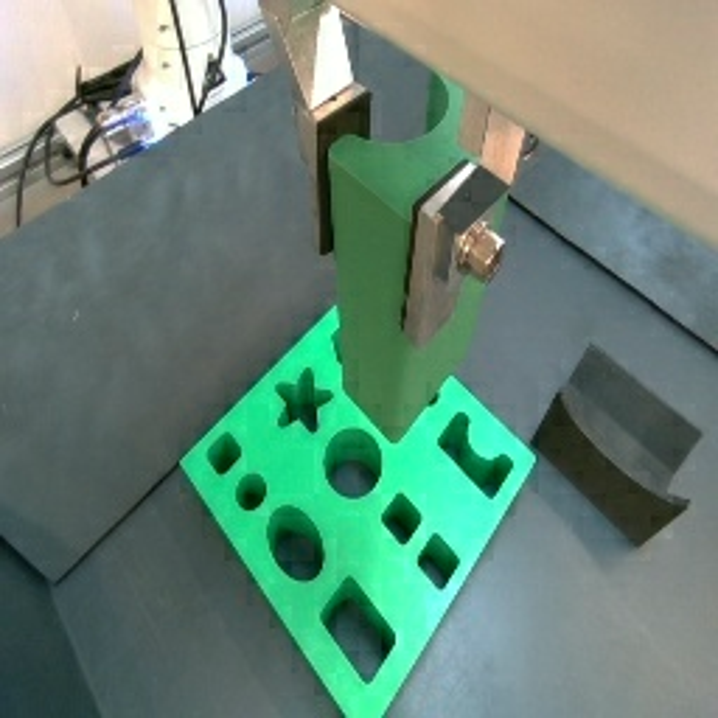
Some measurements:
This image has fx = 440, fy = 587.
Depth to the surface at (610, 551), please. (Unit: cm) About 40.9 centimetres.
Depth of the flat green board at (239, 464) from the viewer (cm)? About 39.0 centimetres.
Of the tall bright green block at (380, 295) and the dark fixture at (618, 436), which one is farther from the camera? The dark fixture.
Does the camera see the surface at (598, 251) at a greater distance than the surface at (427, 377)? Yes.
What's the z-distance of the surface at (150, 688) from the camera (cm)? About 35.5 centimetres.
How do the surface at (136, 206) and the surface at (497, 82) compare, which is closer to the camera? The surface at (497, 82).
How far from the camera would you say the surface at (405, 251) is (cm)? About 12.3 centimetres.
